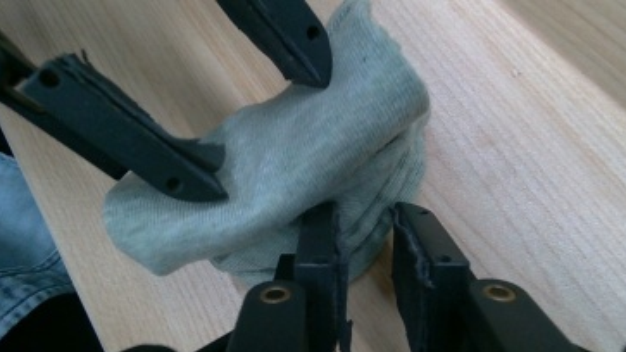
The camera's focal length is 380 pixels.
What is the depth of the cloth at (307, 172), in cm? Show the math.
Actual size ≈ 6.3 cm
Opposite edges: (199, 260), (421, 82)
Size in the image = √((421 - 199)² + (260 - 82)²) = 285 px
Depth = focal length · actual size / size in the image = 380 · 6.3 / 285 = 8.4 cm
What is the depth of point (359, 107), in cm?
7.4
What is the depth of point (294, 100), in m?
0.086
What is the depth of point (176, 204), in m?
0.083
